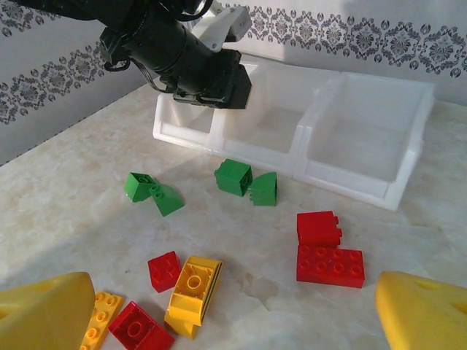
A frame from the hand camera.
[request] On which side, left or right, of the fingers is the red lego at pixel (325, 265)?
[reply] right
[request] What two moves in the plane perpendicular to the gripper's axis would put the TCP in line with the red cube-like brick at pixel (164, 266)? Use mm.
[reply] left: 74 millimeters, then down: 148 millimeters
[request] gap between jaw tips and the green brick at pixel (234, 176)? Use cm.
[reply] 28.1 centimeters
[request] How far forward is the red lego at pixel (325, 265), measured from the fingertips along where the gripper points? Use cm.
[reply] 14.6 centimeters
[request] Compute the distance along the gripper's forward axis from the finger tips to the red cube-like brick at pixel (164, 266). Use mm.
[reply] 168 millimeters
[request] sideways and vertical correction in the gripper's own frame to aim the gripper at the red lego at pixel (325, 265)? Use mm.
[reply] right: 89 millimeters, then down: 127 millimeters
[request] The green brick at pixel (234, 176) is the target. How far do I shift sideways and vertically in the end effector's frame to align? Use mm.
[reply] right: 2 millimeters, then down: 88 millimeters
